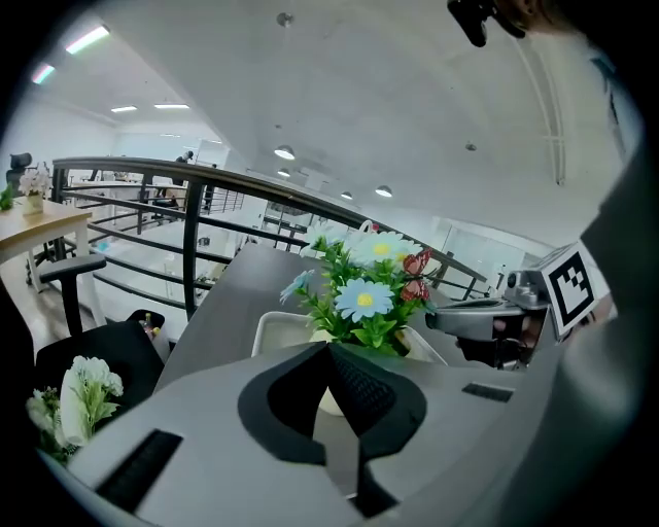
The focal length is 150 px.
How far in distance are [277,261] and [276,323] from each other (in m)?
0.318

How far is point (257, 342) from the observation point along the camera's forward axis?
6.62 inches

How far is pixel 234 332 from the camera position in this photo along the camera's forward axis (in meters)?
0.191

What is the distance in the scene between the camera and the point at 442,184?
361.4 centimetres

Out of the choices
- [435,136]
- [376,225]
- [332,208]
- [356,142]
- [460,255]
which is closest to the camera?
[376,225]

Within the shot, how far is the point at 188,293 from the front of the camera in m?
0.659

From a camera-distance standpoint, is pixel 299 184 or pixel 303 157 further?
pixel 299 184

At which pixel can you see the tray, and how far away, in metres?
(276, 329), 0.212 metres

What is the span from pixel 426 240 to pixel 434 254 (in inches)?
155.98

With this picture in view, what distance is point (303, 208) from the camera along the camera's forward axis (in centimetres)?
70.2

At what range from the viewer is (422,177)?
12.600 ft

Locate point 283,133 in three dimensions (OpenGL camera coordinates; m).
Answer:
(-1.276, 3.577, -3.441)

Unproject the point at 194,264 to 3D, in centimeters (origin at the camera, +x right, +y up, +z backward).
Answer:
(-68.7, -0.4, -63.8)

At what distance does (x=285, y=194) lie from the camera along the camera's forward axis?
2.100 ft

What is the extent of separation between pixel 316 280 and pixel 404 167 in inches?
190.46

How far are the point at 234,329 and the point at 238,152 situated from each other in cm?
526.9

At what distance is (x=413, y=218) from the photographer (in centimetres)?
491.1

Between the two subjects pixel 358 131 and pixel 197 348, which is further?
pixel 358 131

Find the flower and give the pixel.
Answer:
(363,297)
